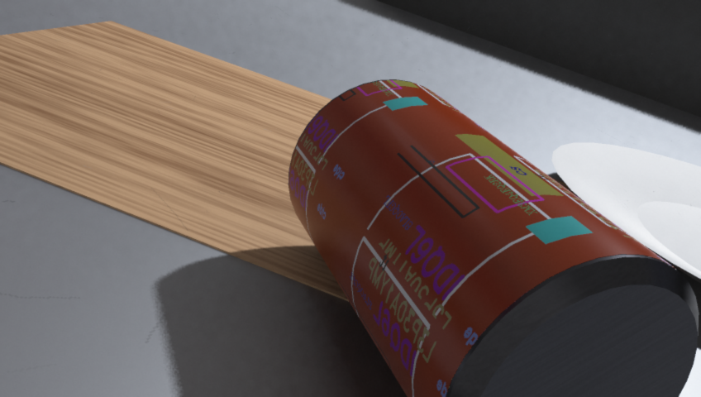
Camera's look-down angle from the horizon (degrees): 22
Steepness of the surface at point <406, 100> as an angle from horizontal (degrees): 16
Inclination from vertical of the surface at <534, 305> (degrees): 29
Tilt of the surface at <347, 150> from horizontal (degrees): 63
